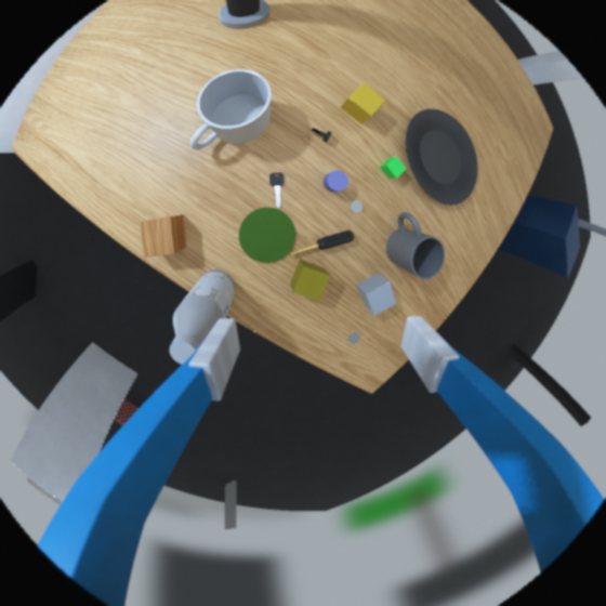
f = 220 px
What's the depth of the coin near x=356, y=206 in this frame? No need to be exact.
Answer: 33 centimeters
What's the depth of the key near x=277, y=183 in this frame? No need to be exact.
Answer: 30 centimeters
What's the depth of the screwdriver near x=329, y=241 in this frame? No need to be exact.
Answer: 33 centimeters
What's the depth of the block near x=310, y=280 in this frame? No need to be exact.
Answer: 33 centimeters
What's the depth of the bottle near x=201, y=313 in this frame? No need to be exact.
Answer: 23 centimeters
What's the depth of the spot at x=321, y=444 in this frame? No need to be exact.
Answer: 205 centimeters
